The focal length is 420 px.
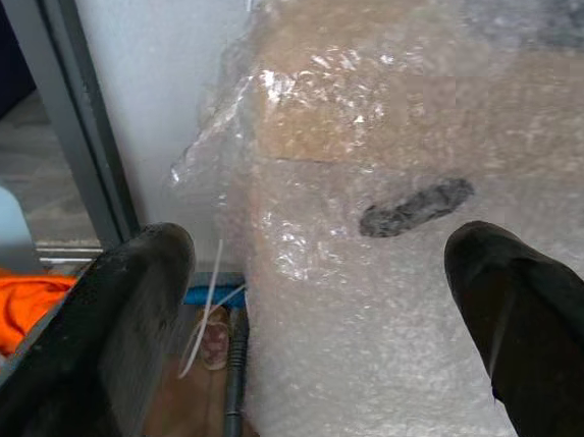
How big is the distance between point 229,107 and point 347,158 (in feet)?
0.200

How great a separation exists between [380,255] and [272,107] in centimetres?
9.2

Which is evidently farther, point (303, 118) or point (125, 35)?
point (125, 35)

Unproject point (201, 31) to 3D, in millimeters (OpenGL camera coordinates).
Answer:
(-152, 315, -696)

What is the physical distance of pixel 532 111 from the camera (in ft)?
0.577

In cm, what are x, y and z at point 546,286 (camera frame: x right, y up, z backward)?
(4.2, -1.1, -6.8)

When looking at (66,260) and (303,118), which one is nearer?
(303,118)

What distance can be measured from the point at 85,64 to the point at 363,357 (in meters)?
0.708

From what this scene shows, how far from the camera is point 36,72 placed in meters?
0.676

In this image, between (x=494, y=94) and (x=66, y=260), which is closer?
(x=494, y=94)

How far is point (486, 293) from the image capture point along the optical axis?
8.2 cm

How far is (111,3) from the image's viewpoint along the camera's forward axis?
2.180 feet

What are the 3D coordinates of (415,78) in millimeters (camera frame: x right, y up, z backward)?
(52, 59, -175)

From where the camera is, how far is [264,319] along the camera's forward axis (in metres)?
0.273

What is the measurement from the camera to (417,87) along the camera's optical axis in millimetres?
176

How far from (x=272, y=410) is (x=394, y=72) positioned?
26.6cm

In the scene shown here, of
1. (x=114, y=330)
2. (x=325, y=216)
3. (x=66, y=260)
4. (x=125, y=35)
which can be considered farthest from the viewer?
(x=66, y=260)

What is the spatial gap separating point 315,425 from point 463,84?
259mm

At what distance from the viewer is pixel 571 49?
0.175 metres

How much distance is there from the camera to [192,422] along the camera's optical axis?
0.904 meters

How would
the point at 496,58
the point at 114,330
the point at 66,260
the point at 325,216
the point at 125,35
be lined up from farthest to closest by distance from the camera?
the point at 66,260
the point at 125,35
the point at 325,216
the point at 496,58
the point at 114,330

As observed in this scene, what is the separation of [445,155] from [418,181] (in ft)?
0.055

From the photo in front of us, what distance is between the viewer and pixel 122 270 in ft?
0.233
